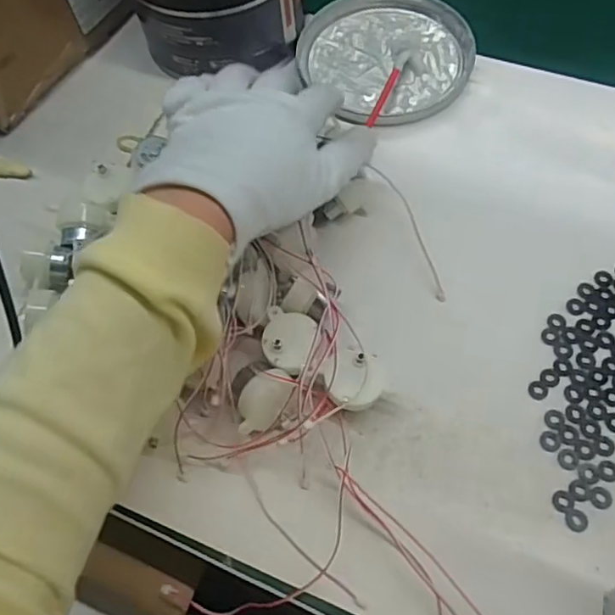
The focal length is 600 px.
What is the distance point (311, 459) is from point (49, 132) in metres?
0.309

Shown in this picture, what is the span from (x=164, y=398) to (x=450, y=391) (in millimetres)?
153

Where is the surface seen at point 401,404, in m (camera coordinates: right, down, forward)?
(0.052, 0.053, 0.328)

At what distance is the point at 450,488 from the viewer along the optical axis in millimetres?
307

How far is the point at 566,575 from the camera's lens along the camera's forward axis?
0.916ft

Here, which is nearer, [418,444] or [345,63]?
[418,444]

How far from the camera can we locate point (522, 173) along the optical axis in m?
0.387

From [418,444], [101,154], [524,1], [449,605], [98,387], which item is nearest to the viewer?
[98,387]

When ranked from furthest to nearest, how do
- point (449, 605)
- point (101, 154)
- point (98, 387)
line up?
point (101, 154) → point (449, 605) → point (98, 387)

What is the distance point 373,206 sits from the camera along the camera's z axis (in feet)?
1.258

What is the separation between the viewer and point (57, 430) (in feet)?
0.785

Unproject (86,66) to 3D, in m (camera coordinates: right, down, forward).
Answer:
(-0.173, -0.189, 0.467)

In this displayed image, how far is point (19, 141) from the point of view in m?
0.438

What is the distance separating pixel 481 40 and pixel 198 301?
0.923 m

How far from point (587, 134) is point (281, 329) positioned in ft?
0.826

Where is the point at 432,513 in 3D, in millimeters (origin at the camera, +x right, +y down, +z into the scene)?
(63, 103, 301)

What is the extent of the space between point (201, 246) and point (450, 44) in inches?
11.77

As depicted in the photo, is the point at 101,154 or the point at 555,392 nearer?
the point at 555,392

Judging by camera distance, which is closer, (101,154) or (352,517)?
(352,517)

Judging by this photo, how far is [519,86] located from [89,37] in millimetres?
329

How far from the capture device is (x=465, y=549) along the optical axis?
0.960 feet

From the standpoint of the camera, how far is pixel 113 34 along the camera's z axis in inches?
18.79

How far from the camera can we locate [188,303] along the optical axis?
0.843 ft
